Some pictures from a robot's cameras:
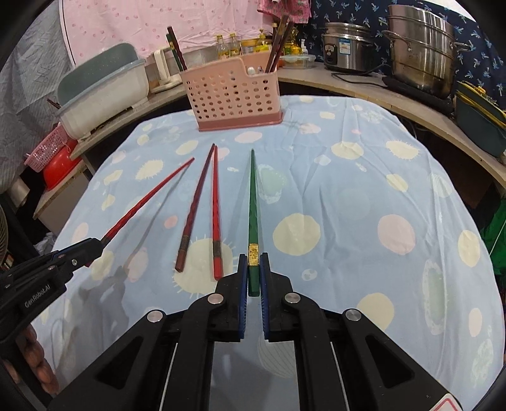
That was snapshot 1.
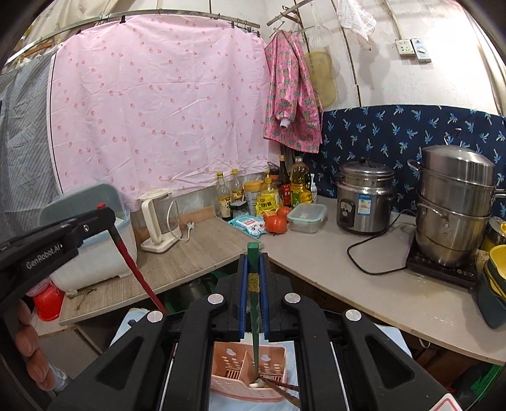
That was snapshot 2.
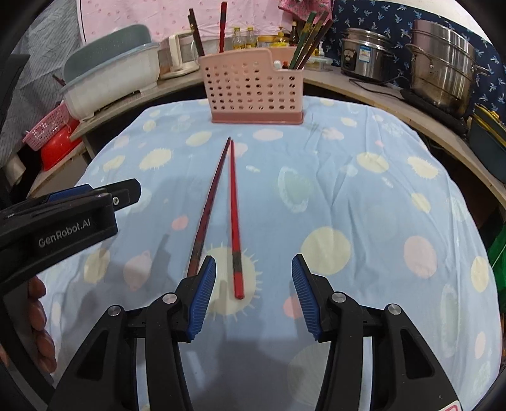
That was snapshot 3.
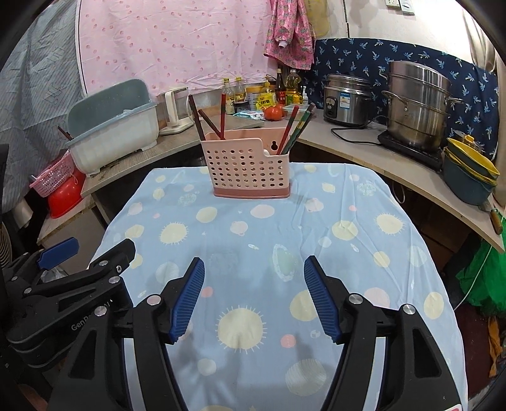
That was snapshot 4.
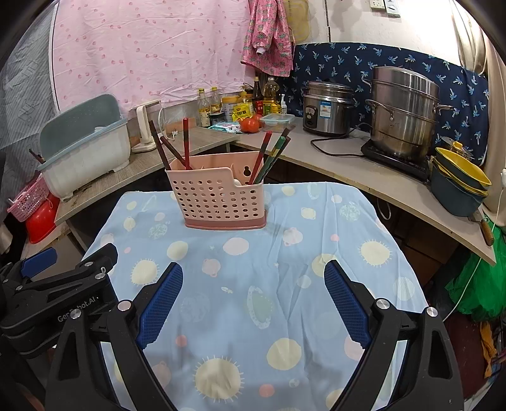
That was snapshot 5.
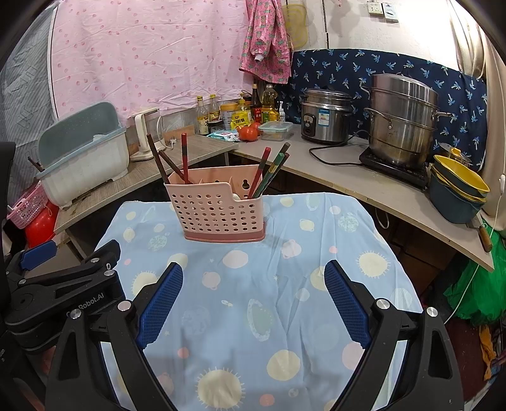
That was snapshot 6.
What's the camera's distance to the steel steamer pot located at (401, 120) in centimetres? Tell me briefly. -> About 44.7 cm from the camera.
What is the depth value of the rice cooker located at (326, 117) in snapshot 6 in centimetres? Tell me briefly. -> Roughly 75.6 cm from the viewpoint.
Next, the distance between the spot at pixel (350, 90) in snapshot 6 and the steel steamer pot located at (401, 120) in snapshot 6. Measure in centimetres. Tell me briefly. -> About 52.8 cm.
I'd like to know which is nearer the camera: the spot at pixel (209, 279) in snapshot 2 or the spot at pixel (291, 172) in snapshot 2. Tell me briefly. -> Should be the spot at pixel (209, 279) in snapshot 2.
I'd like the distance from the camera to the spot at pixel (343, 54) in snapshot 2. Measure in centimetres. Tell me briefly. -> Maybe 76.1 cm.
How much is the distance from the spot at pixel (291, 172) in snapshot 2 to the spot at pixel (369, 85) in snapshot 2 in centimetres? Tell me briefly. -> My estimate is 67.0 cm.
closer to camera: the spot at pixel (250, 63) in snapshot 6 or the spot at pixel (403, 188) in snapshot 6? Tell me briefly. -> It's the spot at pixel (403, 188) in snapshot 6.
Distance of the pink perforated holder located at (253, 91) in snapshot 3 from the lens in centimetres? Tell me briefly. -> 30.0 cm, roughly.
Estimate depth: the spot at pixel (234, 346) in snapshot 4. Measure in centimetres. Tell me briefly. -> I'd say 20.8 cm.
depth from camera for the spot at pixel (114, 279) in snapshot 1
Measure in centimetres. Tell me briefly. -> The depth is 17.6 cm.
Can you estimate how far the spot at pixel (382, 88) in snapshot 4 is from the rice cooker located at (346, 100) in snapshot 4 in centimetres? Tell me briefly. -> 32.9 cm
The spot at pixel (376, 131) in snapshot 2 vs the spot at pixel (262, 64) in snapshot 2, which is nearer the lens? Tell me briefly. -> Should be the spot at pixel (376, 131) in snapshot 2.
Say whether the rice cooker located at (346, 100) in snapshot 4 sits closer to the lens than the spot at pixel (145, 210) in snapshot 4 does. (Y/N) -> N
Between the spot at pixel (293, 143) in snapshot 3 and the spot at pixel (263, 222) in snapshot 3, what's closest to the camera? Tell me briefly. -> the spot at pixel (263, 222) in snapshot 3
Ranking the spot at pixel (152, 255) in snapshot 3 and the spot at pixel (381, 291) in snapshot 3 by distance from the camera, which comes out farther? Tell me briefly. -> It would be the spot at pixel (152, 255) in snapshot 3.
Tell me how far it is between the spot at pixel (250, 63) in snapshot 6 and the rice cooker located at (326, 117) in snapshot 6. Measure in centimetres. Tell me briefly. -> They're about 59.7 cm apart.
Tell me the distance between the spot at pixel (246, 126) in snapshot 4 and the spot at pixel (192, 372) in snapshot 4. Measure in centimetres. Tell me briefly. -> Estimated: 84.2 cm.
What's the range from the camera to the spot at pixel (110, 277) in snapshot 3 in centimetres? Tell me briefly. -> Depth: 15.2 cm.
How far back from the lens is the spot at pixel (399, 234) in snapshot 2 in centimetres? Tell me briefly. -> Maybe 65.0 cm.
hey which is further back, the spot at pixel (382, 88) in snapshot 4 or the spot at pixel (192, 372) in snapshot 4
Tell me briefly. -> The spot at pixel (382, 88) in snapshot 4 is further away.
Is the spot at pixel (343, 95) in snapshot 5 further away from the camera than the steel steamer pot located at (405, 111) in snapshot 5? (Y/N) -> Y
